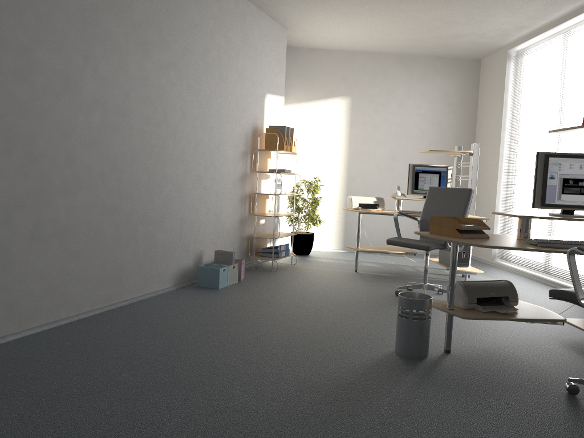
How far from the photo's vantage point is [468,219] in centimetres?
338

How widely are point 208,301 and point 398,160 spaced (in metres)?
4.43

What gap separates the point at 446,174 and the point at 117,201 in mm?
3889

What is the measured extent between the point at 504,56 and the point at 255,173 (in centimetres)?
385

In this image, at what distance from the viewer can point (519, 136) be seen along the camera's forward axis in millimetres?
6822

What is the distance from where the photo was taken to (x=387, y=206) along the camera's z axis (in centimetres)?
771

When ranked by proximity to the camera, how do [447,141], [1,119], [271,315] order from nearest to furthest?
[1,119]
[271,315]
[447,141]

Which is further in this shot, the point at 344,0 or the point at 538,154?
the point at 344,0

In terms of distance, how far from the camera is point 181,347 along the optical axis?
3.09 metres

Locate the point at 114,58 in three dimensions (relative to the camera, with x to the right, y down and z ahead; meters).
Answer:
(-1.31, -1.19, 3.74)

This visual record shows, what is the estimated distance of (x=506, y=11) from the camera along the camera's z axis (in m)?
5.52

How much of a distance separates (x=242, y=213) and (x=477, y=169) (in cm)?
275

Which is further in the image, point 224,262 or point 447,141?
point 447,141

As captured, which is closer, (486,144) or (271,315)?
(271,315)

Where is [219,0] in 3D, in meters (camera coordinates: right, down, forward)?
(-0.72, -2.18, 5.03)

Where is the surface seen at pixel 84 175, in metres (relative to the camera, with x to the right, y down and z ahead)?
(-1.46, -0.30, 3.56)

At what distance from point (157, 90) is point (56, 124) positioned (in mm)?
1117

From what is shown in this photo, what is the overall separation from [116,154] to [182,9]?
155cm

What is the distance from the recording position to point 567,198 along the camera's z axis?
333 centimetres

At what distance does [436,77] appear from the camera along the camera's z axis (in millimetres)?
7610

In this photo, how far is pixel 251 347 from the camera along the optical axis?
10.3 ft

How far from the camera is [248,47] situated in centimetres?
566

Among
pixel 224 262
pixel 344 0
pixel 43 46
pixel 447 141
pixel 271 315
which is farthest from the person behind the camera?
pixel 447 141
